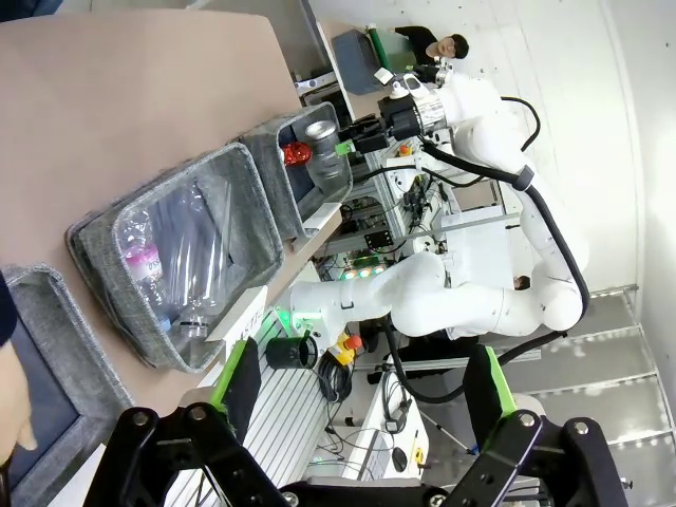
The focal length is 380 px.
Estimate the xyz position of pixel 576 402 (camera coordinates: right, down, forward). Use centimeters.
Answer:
(180.3, 108.8, 236.6)

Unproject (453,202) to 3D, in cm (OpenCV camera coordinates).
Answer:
(83.7, -41.1, 266.7)

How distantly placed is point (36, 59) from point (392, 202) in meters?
1.800

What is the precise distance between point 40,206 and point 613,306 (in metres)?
4.046

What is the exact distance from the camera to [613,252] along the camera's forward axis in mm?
2897

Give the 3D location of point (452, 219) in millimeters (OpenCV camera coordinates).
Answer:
(673, -234, 2175)

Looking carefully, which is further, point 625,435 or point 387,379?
point 625,435

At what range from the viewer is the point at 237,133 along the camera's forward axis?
2.324 feet

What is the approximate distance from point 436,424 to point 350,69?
257.3cm

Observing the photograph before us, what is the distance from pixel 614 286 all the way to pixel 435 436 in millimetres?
2238

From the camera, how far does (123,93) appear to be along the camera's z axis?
0.476m

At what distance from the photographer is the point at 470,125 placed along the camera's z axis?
66.4cm

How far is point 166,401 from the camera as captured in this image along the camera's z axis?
482 mm

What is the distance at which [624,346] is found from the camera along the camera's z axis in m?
2.571

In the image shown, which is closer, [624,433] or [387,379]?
[387,379]

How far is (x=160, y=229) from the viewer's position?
51.8 centimetres

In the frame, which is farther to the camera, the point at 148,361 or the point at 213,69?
the point at 213,69

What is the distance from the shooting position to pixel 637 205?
8.510ft

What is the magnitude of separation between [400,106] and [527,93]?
2.520 metres

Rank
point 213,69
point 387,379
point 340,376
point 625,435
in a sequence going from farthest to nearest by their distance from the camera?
point 625,435 > point 387,379 > point 340,376 > point 213,69

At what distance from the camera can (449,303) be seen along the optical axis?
0.812m

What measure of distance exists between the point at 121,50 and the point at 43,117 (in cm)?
18.8

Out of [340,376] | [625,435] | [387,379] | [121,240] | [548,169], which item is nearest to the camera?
[121,240]
